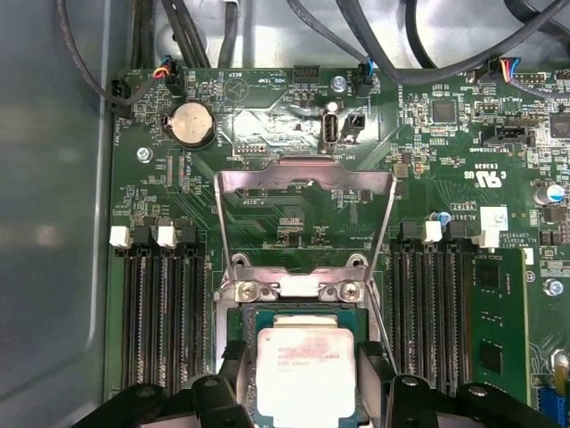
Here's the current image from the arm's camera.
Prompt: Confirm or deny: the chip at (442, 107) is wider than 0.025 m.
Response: No

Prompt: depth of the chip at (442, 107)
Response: ~6.8 in

